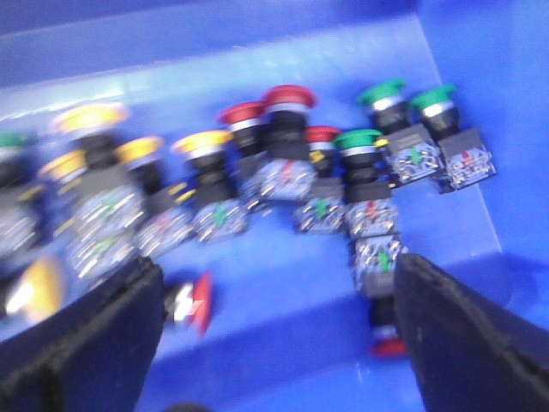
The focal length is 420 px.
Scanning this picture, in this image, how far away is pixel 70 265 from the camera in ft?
0.93

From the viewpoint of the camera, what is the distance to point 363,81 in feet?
1.12

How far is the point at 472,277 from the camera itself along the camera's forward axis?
0.32 m

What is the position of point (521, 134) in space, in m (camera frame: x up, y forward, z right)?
(0.035, 0.282, 0.164)

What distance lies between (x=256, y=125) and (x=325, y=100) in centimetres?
7.0

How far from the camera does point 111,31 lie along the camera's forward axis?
0.33 meters

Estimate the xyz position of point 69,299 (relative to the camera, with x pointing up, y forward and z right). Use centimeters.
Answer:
(-7.4, 28.0, -13.6)

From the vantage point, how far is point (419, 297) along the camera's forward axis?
3.85 inches

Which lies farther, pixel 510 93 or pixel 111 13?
pixel 111 13

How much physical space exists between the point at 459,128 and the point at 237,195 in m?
0.19

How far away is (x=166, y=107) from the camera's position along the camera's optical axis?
12.57 inches

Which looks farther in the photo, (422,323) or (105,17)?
(105,17)

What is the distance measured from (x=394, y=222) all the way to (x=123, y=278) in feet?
0.76

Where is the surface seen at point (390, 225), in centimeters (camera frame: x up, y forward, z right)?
(-2.7, 29.3, 8.0)

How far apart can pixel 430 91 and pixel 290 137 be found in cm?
11.7

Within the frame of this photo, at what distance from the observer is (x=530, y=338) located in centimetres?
7.0

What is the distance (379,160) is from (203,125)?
5.27 inches

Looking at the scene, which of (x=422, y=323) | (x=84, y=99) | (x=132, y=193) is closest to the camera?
(x=422, y=323)

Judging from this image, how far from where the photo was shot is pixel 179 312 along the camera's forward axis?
264 millimetres

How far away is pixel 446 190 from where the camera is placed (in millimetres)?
322

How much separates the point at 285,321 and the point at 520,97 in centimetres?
21.8

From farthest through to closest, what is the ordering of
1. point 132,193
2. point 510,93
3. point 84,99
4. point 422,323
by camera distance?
point 84,99 → point 510,93 → point 132,193 → point 422,323

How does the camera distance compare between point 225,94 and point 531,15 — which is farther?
point 225,94
